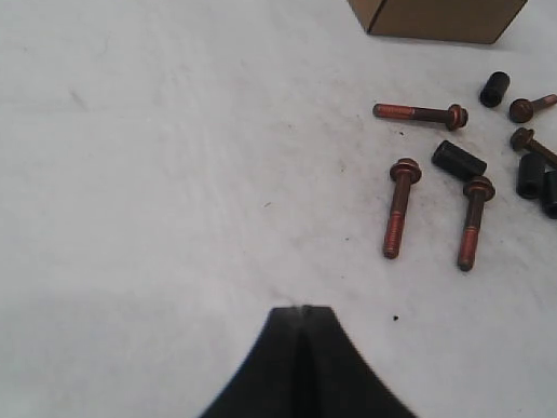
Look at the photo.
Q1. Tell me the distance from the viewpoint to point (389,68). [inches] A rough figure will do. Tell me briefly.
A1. I'd say 16 inches.

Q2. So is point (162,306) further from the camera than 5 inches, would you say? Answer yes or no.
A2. yes

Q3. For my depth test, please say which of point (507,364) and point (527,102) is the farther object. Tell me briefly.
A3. The farther one is point (527,102).

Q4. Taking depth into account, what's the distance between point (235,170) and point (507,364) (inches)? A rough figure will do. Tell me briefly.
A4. 7 inches

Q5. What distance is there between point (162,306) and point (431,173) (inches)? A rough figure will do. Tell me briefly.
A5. Roughly 8 inches.

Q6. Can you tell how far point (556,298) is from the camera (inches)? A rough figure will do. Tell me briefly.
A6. Roughly 13 inches from the viewpoint.

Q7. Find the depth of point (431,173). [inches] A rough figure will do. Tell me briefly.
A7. It's about 14 inches away.

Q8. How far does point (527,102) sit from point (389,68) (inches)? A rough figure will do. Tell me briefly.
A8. Looks like 4 inches.

